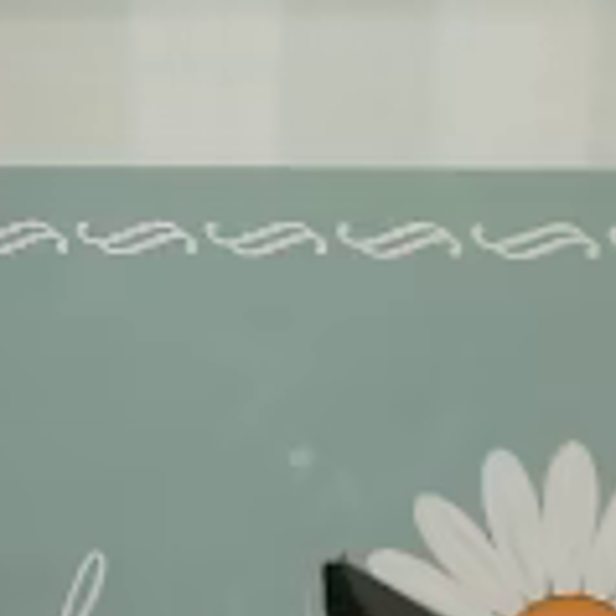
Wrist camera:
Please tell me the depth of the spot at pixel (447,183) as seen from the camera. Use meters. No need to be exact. 0.33 meters
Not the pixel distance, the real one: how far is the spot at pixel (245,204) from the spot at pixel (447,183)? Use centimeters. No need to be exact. 5 centimeters
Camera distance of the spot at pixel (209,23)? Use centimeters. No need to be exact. 32 centimeters
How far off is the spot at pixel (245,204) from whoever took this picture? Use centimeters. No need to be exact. 32 centimeters
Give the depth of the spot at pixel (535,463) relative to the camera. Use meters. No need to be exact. 0.33 meters
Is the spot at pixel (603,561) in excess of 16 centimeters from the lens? yes
